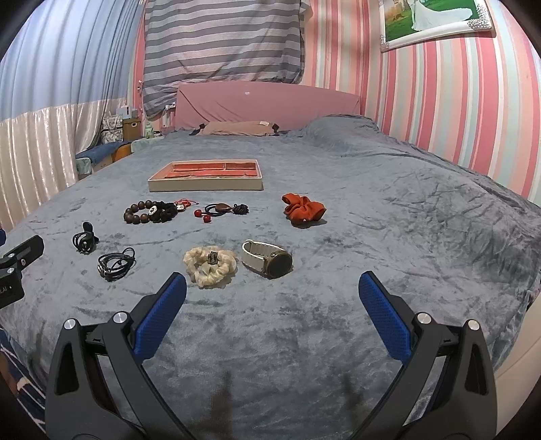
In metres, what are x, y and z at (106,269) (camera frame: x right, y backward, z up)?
(-0.248, -0.236, -0.082)

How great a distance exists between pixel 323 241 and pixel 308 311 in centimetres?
16.3

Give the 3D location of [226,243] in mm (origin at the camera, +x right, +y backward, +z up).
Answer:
(-75, -346, -48)

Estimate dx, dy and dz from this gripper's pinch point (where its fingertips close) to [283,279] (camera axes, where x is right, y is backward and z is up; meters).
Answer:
(0.017, -0.161, -0.055)

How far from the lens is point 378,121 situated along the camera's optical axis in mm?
1700

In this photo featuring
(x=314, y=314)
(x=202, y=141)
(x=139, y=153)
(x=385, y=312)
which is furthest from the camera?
(x=202, y=141)

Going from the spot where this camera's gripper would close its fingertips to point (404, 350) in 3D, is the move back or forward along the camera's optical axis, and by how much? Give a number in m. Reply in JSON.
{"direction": "back", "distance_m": 0.076}

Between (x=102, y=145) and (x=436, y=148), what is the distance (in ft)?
9.47

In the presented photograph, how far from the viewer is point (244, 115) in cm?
196.0

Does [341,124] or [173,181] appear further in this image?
[341,124]

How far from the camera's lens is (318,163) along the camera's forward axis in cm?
91.9

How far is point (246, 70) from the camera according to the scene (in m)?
1.81

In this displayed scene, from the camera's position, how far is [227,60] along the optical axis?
1.71 m

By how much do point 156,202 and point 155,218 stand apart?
81 millimetres

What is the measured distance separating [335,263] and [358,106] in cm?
226.4

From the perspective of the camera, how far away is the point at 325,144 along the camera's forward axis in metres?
1.31

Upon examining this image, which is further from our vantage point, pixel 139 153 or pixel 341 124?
pixel 341 124

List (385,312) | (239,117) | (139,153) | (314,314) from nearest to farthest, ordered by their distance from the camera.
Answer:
1. (385,312)
2. (314,314)
3. (139,153)
4. (239,117)

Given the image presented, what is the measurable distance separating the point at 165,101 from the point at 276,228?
2273 mm

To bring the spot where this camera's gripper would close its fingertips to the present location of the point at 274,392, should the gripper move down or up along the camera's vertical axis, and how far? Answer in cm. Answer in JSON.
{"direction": "down", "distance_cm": 12.7}

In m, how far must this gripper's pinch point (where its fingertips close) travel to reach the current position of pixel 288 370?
0.12

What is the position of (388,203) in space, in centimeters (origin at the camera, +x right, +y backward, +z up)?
(32.4, -51.1, 3.3)

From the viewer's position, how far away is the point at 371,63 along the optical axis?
1.61 meters

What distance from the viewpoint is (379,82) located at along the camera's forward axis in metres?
1.55

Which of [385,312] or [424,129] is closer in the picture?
[385,312]

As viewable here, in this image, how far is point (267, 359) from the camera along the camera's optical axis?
0.567 ft

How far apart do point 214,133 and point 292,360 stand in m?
1.80
